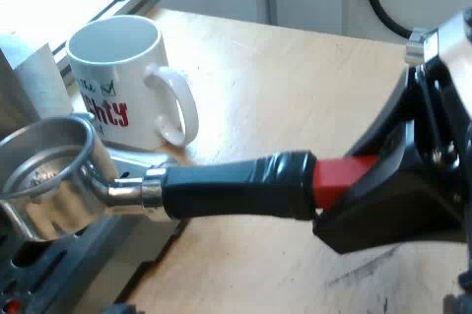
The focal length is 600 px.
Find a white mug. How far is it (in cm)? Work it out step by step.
Position in the image: (128, 85)
Edges: (104, 19), (158, 146)
Span in the image = sqrt((158 - 104)^2 + (146 - 19)^2) = 138 px
Physical span: about 12.0 cm
Distance = focal length * physical span / span in the image = 600 * 12.0 / 138 = 52.2 cm
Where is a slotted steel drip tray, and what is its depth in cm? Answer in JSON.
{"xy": [28, 294], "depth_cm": 37.0}
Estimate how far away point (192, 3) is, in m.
1.407
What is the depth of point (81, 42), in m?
0.525
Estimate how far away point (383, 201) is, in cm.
23.5
